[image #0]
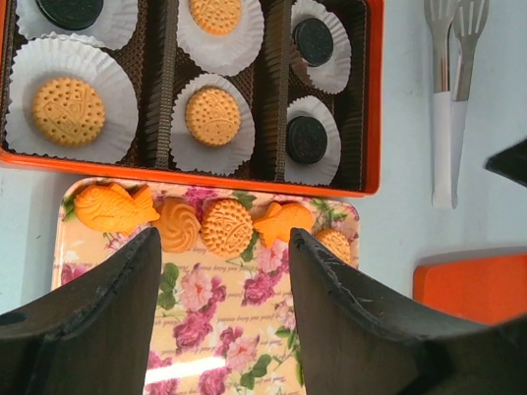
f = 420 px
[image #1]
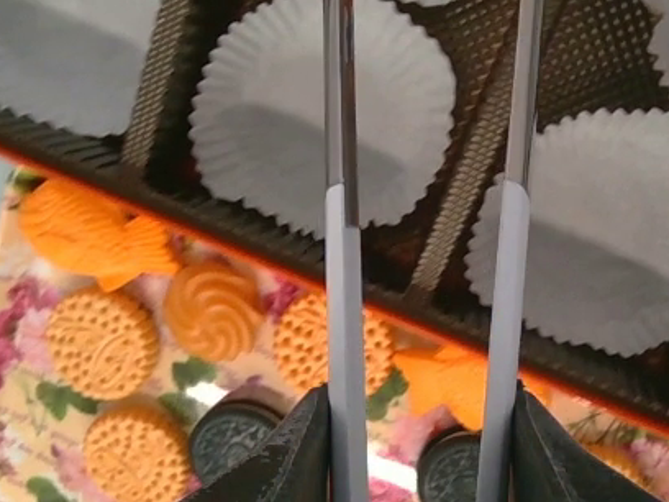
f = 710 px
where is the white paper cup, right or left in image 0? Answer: Left
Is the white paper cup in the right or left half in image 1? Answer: Right
